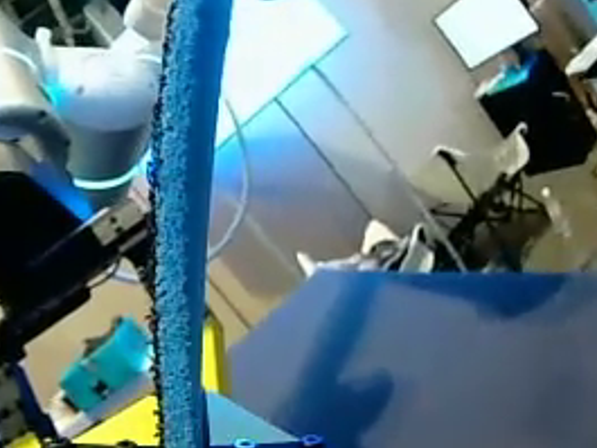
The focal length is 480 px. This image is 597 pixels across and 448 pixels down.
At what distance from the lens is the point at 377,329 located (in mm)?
639

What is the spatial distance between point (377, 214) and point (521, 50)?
1214 millimetres

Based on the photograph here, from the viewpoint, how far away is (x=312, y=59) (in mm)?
1768

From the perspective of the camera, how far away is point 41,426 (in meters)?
0.201

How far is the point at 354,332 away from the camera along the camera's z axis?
27.03 inches

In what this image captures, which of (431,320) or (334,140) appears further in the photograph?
(334,140)

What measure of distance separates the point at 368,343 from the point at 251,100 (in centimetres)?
141.6

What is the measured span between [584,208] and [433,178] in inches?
29.11

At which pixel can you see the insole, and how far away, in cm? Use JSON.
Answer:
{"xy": [188, 111], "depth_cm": 6.3}

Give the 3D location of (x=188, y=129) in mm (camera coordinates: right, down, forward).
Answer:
(-15, -13, 64)

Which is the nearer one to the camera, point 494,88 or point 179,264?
point 179,264

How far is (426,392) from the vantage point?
1.458 ft

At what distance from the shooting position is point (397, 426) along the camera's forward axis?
429mm

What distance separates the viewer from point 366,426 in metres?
0.463

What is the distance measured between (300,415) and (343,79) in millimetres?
1990

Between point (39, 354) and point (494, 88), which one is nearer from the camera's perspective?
point (39, 354)

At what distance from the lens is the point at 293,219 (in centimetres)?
225.0

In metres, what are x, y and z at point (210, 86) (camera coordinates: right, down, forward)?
(-0.012, -0.019, 0.064)
